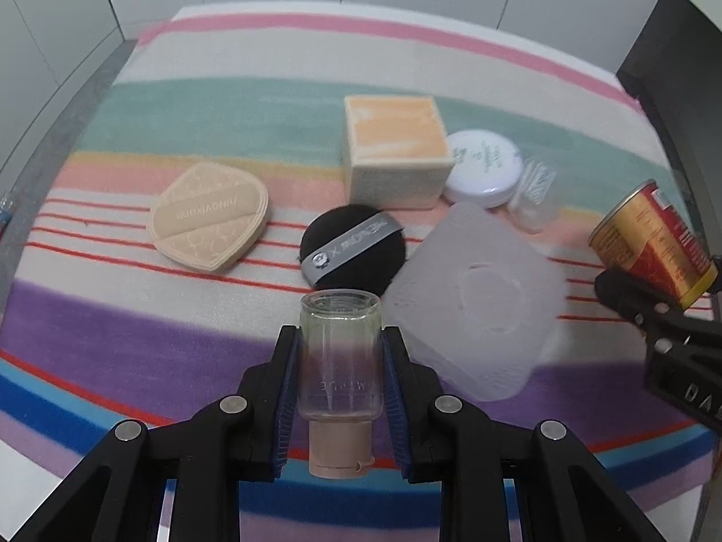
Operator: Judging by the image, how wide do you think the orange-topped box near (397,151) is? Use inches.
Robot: about 2.1 inches
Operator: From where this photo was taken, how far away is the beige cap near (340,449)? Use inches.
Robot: about 3.9 inches
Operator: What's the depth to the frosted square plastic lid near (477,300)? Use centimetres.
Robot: about 15.5 centimetres
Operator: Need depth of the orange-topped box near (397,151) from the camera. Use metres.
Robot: about 0.165 metres
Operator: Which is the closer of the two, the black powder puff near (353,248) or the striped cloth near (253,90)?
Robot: the black powder puff
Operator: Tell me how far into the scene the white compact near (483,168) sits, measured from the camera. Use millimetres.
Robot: about 194 millimetres
